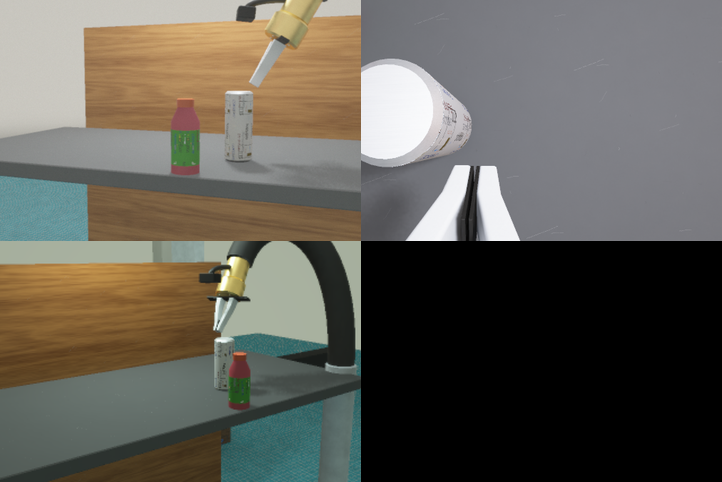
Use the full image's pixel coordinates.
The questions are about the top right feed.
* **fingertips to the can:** left 38 millimeters, up 20 millimeters, forward 25 millimeters
